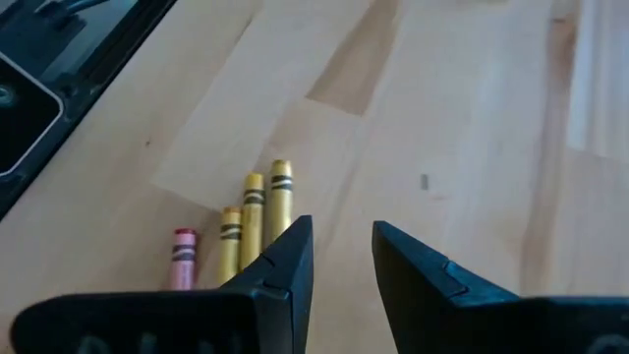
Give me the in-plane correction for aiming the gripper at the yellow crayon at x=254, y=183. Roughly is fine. 4 cm left and 0 cm up.
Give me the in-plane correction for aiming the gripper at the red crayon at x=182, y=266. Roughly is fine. 6 cm left and 2 cm down.
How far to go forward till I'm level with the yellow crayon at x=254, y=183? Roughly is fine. 3 cm ahead.
